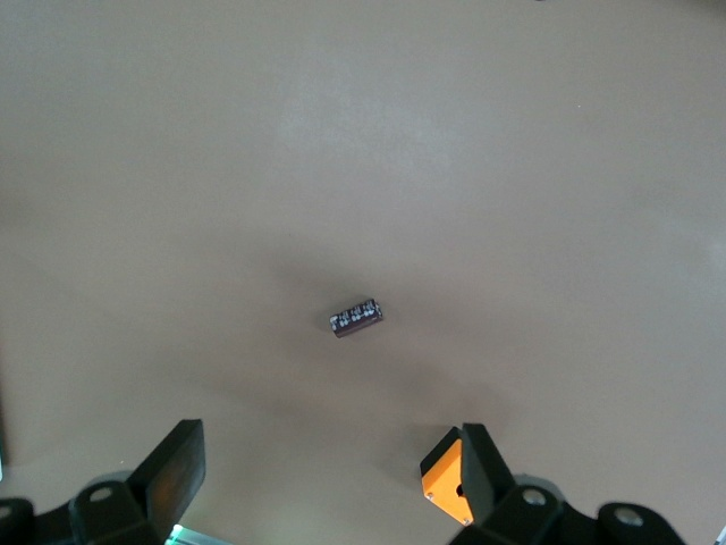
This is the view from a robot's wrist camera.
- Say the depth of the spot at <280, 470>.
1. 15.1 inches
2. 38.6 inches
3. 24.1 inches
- 3
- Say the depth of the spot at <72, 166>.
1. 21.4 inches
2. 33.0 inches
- 1
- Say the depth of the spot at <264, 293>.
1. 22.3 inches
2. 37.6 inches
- 1
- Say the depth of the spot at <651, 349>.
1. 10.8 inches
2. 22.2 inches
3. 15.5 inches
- 2
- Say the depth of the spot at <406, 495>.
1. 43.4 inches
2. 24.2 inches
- 2
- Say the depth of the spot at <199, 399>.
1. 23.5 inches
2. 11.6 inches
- 1
